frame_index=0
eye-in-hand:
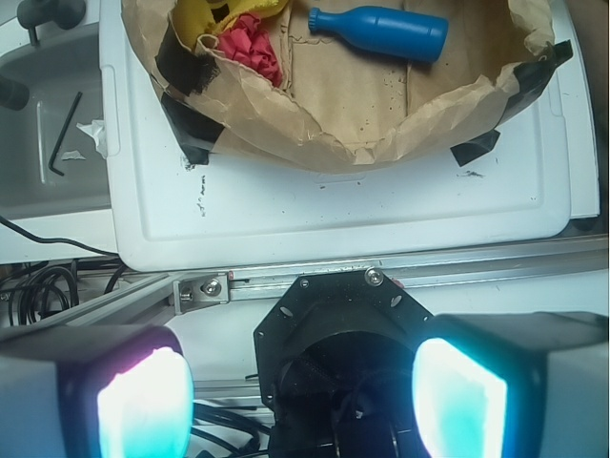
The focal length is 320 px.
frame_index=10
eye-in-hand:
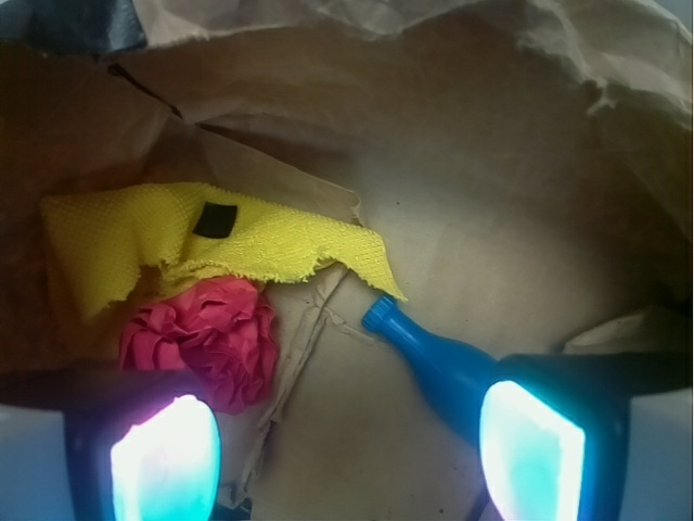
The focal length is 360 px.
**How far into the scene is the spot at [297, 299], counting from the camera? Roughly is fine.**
6 inches.

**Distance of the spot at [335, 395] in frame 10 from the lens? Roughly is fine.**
6 inches.

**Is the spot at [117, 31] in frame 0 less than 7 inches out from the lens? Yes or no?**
No.

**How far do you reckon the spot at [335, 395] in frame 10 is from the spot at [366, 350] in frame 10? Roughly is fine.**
Approximately 1 inch.

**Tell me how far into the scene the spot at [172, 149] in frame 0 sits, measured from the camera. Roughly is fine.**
The camera is 11 inches from the spot at [172, 149] in frame 0.

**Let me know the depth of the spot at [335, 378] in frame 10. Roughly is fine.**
Depth: 6 inches.

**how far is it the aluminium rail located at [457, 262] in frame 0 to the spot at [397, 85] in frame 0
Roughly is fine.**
Somewhere around 6 inches.

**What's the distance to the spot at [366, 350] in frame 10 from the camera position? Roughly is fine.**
Maybe 6 inches.

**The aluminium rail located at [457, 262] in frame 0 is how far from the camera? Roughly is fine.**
Around 11 inches.

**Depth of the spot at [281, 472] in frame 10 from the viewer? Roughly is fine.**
Estimated at 6 inches.

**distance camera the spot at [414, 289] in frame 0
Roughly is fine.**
I'd say 11 inches.

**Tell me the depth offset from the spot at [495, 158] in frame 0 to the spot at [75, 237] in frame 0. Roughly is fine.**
The spot at [75, 237] in frame 0 is farther by 2 inches.

